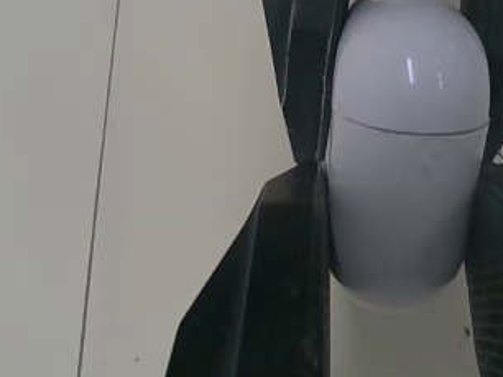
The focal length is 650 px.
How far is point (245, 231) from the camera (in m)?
0.07
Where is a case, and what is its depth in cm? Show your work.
Location: (408, 152)
Opposite edges: (329, 139), (483, 154)
Size in pixels = sqrt((483 - 329)^2 + (154 - 139)^2) = 155 px
Actual size ≈ 2.0 cm
Distance = focal length * actual size / size in pixels = 650 * 2.0 / 155 = 8.4 cm
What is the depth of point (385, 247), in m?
0.08
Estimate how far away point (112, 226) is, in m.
0.24
